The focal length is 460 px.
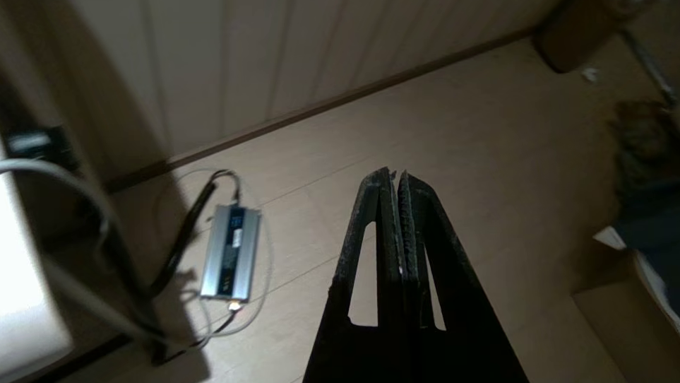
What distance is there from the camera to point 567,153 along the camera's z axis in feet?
5.026

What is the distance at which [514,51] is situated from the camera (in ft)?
5.443

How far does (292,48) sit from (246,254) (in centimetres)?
47.4

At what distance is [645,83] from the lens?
1730 mm

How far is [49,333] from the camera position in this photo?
29.0 cm

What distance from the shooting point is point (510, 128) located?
152.3 cm

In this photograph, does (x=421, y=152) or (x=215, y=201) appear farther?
(x=421, y=152)

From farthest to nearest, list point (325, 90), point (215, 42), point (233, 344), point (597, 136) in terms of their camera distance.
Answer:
point (597, 136), point (325, 90), point (233, 344), point (215, 42)

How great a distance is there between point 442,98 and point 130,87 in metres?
0.994

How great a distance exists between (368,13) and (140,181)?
0.664m

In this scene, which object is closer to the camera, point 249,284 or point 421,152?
point 249,284

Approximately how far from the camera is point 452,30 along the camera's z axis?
1.302 meters

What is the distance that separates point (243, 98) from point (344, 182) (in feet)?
1.257

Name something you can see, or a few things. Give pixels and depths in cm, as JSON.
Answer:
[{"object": "power adapter", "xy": [229, 252], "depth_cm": 106.7}]

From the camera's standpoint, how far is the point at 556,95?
5.322ft

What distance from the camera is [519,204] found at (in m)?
1.415

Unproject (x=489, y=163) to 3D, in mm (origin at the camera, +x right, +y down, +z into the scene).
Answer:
(478, -90, 1450)

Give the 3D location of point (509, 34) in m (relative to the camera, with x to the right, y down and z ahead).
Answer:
(0.587, -0.546, 1.575)
